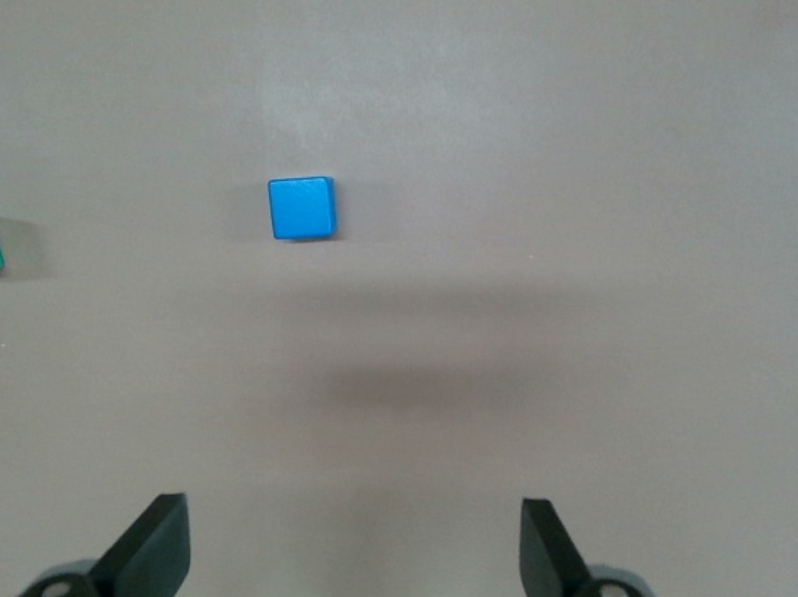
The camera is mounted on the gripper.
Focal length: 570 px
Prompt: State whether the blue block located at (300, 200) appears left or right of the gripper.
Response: Left.

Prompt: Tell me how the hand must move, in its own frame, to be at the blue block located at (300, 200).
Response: Left: 6.7 cm, then up: 11.0 cm, then forward: 32.5 cm.

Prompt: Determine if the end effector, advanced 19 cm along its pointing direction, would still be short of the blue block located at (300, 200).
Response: Yes.

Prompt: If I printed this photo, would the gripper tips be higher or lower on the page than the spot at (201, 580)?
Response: Higher.

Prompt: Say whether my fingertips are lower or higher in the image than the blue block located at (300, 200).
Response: Lower.

